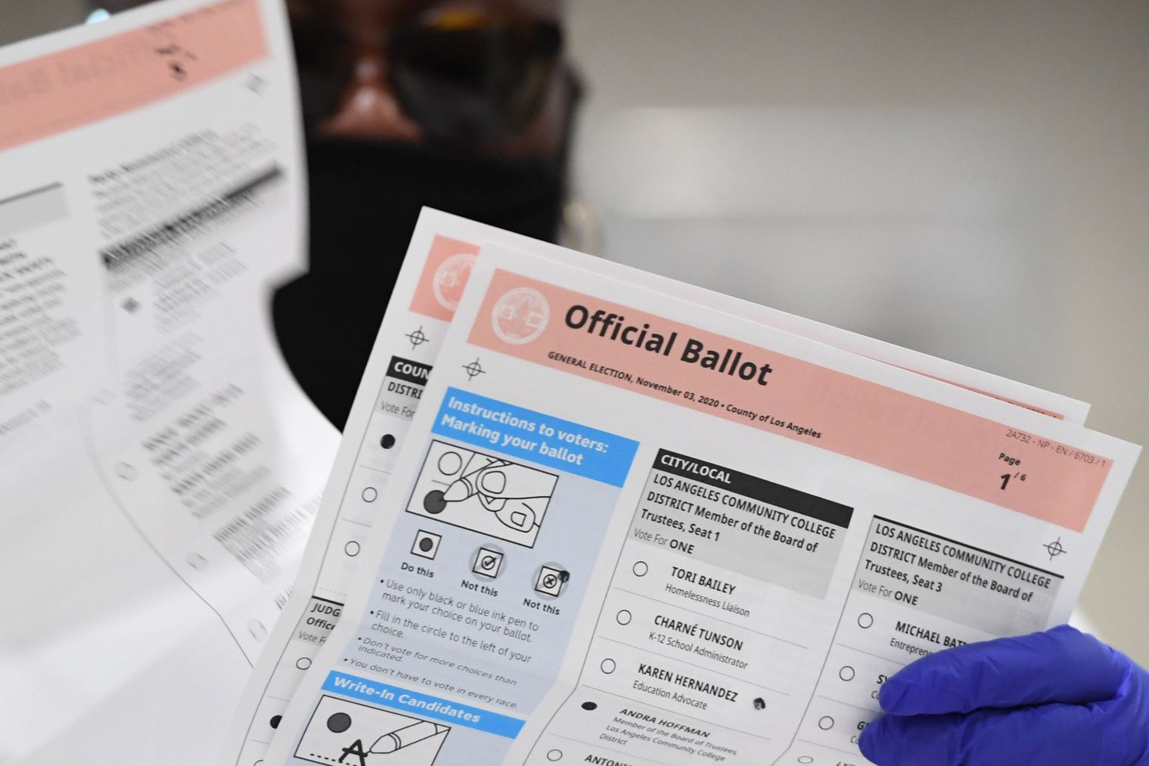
> Camera-to-black face mask @ (378, 243) range?
1: 24.2 cm
2: 61.3 cm
3: 15.2 cm
4: 38.5 cm
2
